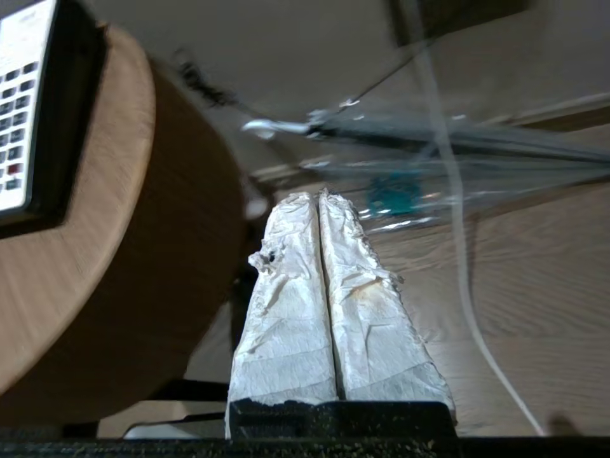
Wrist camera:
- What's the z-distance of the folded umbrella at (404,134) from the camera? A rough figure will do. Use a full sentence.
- The camera is separated from the folded umbrella at (404,134) by 72 cm.
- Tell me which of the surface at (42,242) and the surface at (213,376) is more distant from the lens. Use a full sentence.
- Out of the surface at (42,242) and the surface at (213,376), the one further from the camera is the surface at (213,376).
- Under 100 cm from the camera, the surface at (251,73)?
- Yes
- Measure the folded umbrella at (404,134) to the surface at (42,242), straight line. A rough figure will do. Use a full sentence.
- The distance from the folded umbrella at (404,134) to the surface at (42,242) is 58 cm.
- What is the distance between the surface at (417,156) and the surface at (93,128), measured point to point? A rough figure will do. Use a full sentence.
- The real-world distance between the surface at (417,156) and the surface at (93,128) is approximately 54 cm.
